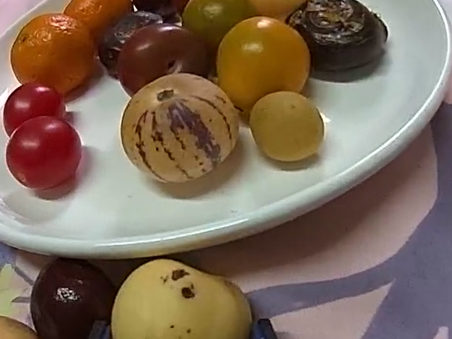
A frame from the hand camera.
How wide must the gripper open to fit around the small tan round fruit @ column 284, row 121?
Roughly 2.6 cm.
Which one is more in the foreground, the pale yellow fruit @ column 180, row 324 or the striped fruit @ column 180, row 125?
The pale yellow fruit.
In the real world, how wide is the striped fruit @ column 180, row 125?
Roughly 4.0 cm.
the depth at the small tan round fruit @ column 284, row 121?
Roughly 14.9 cm.
